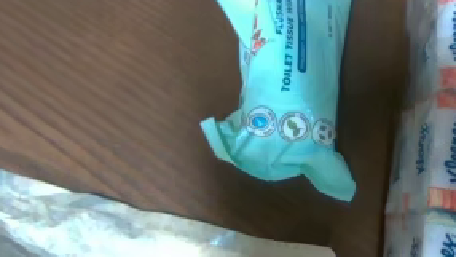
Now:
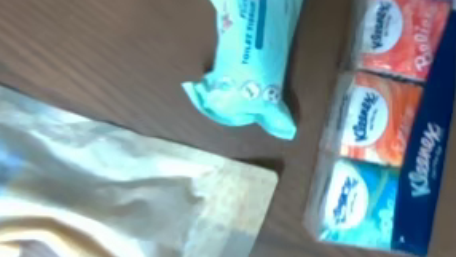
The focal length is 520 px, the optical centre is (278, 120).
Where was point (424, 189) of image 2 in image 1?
out of view
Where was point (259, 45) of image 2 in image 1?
[301, 68]
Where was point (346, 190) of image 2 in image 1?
[449, 254]
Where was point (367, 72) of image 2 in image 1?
[451, 92]
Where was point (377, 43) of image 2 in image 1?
out of view
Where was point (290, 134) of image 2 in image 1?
[348, 194]
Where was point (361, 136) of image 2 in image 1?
out of view
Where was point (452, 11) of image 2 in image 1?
out of view
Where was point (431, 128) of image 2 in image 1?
out of view
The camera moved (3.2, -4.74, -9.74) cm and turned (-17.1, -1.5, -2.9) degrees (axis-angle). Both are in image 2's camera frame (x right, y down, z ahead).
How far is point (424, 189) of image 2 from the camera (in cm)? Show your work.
In image 1: out of view, so can't triangulate
Depth by eye ≈ 31.6 cm
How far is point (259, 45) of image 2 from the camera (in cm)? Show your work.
In image 1: (301, 68)
Lens distortion: small
With the camera's turn undone = (301, 68) rotated by (17.1, 1.5, 2.9) degrees = (324, -97)
Parallax in y = -97 − 45 = -142 px
Pixels from centre = -97 − 120 = -217 px
Depth = (focal length × move down − pixels from centre × move ahead) ÷ parallax = (520 × (-4.74) − (-217) × (-9.74)) ÷ (-142) = (-2464.8 − 2113.58) ÷ (-142) = -4578.38 ÷ (-142) = 32.2 cm
